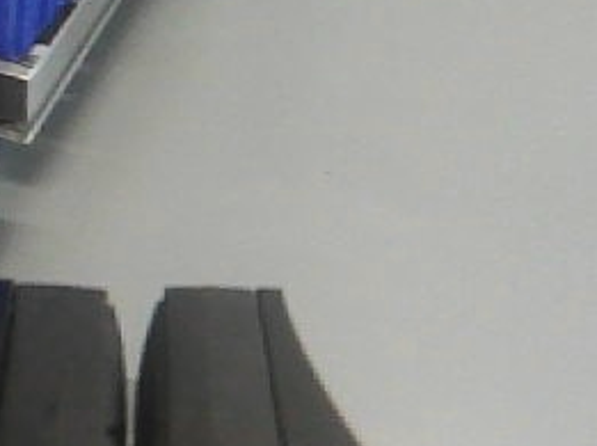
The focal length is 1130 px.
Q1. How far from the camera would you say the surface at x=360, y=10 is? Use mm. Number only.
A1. 1823

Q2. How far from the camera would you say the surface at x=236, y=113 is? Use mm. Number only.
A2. 1620

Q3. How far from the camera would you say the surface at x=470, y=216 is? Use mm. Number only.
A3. 1470

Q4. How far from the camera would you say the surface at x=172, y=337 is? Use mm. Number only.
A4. 114

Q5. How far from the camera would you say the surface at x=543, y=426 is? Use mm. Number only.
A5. 1245

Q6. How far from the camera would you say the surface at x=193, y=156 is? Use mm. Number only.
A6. 1548

